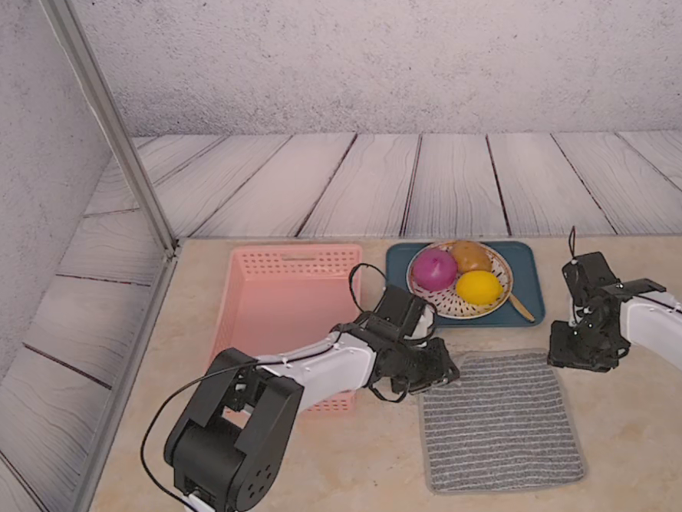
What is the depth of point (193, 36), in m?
0.940
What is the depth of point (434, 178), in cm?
115.6
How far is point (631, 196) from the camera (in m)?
1.189
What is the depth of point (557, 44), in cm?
95.2
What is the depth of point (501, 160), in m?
1.126
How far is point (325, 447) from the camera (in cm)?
94.1
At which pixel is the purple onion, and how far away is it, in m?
(434, 269), 1.095 m
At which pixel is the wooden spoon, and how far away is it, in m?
(515, 302), 1.125 m
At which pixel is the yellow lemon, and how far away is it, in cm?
(476, 287), 110.0 cm
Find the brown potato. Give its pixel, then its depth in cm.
(471, 256), 113.8 cm
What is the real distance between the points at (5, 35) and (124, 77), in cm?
21.0
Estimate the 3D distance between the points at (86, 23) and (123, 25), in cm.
5.8
